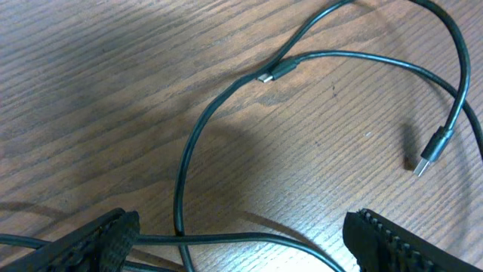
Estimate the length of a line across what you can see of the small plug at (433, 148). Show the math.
Actual size ≈ 3.5 cm
Endpoints: (417, 175), (445, 130)
Size in the image = √((445 − 417)² + (175 − 130)²) = 53 px
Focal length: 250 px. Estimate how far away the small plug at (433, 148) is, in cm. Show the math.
Distance = focal length × actual size ÷ size in the image = 250 × 3.5 ÷ 53 = 16.5 cm
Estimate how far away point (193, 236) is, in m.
0.146
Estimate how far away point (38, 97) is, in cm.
15.8
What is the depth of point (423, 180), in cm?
17.1
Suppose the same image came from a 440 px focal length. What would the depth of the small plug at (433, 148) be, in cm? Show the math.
Distance = focal length × actual size ÷ size in the image = 440 × 3.5 ÷ 53 = 29.1 cm
